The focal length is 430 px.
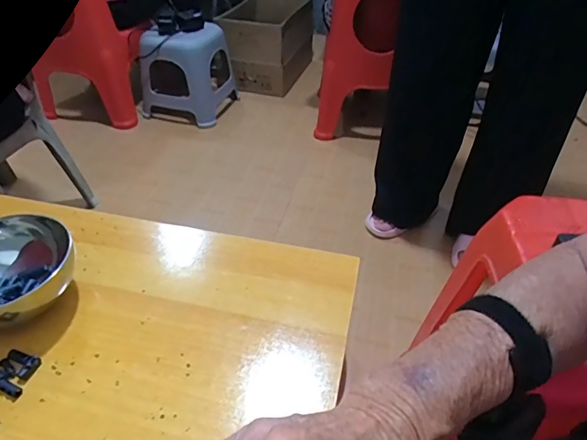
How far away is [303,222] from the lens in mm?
1280

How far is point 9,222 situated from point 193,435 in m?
0.243

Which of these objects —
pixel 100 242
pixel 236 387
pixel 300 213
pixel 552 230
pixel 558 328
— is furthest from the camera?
pixel 300 213

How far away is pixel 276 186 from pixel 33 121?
0.700 metres

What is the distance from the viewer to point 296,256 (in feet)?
1.421

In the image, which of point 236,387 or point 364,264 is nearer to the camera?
point 236,387

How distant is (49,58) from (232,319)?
1416 millimetres

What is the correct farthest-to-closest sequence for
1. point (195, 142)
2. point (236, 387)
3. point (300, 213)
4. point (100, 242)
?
point (195, 142)
point (300, 213)
point (100, 242)
point (236, 387)

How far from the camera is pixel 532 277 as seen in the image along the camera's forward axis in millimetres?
304

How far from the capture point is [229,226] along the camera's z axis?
1275 millimetres

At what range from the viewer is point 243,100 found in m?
1.716

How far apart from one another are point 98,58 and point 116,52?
0.201 feet

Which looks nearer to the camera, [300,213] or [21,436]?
[21,436]

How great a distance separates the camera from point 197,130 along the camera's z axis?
1.567 metres

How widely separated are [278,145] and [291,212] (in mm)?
343

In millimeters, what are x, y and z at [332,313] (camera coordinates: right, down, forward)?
(34, 83, 383)

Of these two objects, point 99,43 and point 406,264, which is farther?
point 99,43

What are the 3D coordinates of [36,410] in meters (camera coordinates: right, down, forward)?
(-0.190, 0.140, 0.316)

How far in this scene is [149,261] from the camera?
427 mm

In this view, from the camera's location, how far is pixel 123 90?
1.509 m

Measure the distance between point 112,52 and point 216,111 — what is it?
0.397m

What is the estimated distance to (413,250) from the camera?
1.143 meters

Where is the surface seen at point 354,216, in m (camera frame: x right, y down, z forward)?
(0.182, -0.011, 1.289)
